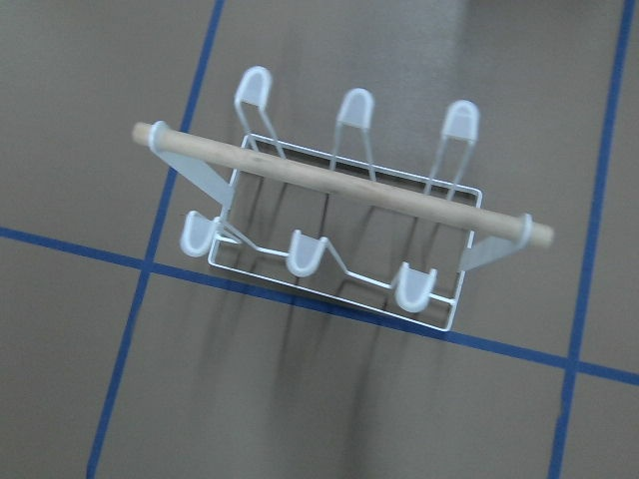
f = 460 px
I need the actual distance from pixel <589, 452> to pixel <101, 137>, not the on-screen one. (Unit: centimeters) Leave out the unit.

54.2

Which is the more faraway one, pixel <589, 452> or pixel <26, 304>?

pixel <26, 304>

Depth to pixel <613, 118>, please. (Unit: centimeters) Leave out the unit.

42.7

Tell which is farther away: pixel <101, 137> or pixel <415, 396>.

pixel <101, 137>

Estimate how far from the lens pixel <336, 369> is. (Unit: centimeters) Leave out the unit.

41.8

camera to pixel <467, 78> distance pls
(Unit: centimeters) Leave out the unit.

44.5

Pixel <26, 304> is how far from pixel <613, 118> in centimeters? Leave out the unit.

59.0

